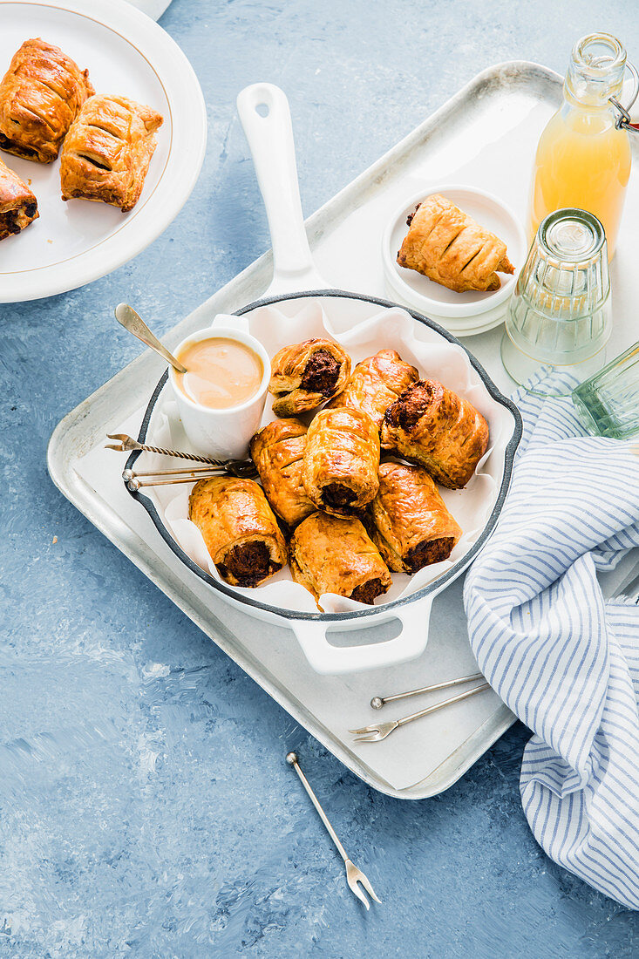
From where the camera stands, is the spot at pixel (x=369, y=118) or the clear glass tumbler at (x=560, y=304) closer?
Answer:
The clear glass tumbler at (x=560, y=304).
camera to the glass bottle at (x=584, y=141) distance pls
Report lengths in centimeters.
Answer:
Approximately 88.3 centimeters.
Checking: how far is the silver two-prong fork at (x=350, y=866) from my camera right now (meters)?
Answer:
Approximately 0.841 meters.
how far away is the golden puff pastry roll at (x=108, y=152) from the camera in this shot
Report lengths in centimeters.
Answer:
Approximately 89.2 centimeters.
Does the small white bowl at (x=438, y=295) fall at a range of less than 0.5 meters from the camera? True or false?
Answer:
False.
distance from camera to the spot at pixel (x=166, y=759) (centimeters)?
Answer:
Approximately 87.0 centimeters.
